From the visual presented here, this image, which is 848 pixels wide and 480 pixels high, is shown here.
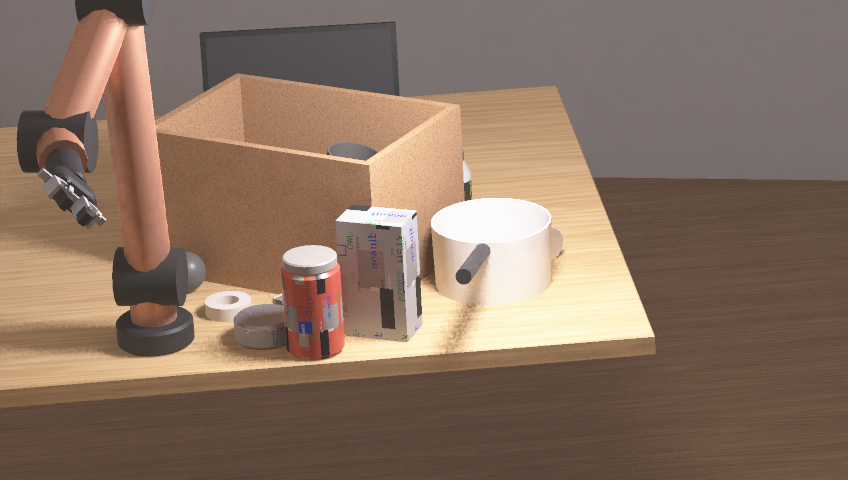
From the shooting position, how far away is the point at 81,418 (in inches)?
225.02

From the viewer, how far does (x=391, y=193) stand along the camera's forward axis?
4.204m

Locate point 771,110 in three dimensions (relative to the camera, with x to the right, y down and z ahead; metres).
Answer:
(0.760, -0.283, 6.619)

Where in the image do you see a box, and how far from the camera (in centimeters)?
(379, 272), 409.6 centimeters

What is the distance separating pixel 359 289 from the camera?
4.117 m

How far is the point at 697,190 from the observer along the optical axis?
664.1 centimetres

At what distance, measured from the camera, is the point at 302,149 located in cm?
449.7

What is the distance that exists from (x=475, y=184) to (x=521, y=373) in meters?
1.202

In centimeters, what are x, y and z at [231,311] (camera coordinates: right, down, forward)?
(-26.8, 10.0, 421.1)

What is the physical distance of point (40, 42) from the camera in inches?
269.08

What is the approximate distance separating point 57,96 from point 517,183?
986 millimetres

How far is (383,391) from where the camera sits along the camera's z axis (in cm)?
576.1

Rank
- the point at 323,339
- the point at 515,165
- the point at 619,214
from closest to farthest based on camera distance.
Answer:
1. the point at 323,339
2. the point at 515,165
3. the point at 619,214

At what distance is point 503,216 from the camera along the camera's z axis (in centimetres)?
434.7

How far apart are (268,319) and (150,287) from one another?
168 mm

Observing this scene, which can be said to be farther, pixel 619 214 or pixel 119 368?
pixel 619 214

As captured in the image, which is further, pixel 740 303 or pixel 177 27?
pixel 177 27

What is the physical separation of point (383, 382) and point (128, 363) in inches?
68.07
